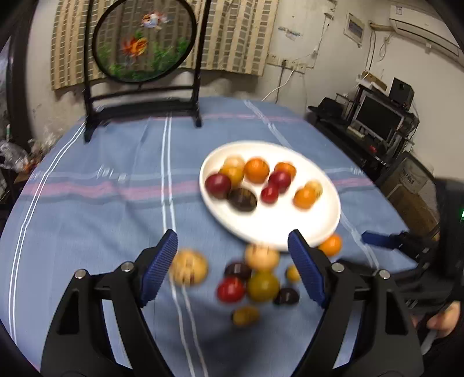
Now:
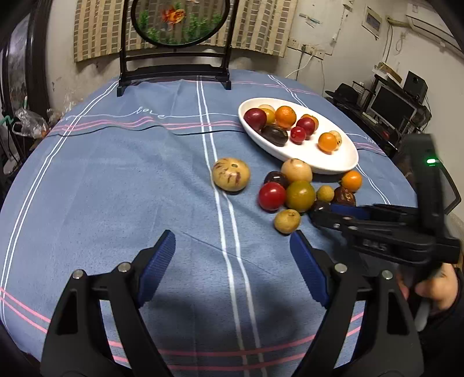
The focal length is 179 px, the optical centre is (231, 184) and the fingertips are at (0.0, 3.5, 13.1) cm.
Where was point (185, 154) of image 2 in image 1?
[142, 238]
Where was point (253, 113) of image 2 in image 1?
[215, 180]
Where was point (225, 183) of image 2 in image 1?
[180, 282]
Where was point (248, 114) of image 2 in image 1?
[210, 181]
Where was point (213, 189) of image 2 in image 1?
[170, 284]
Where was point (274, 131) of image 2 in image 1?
[239, 199]
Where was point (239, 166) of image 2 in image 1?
[194, 263]
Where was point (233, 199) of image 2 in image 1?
[191, 293]
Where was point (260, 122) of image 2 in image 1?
[224, 189]
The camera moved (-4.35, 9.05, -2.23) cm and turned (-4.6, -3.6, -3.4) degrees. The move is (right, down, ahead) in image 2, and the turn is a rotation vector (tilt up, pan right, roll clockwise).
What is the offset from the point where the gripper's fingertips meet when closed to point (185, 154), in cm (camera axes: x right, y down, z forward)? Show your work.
In image 1: (142, 238)
Lens distortion: too large to triangulate
Depth by eye ≈ 23.5 cm
Right of the camera ≈ -6.2 cm
Down from the camera ≈ -4.0 cm
From the fingertips = (right, down, depth) - fingertips = (-6.2, -4.0, 23.5) - (0.0, 3.5, 13.1) = (-6.2, -7.5, 10.4) cm
Between the fingers? no
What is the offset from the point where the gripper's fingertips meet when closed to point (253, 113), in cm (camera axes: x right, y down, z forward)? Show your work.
In image 1: (215, 180)
Lens distortion: too large to triangulate
Depth by eye ≈ 28.0 cm
Right of the camera ≈ 3.7 cm
Down from the camera ≈ -11.8 cm
From the fingertips = (right, down, depth) - fingertips = (3.7, -11.8, 28.0) - (0.0, 3.5, 13.1) = (3.7, -15.3, 14.9) cm
Between the fingers? no
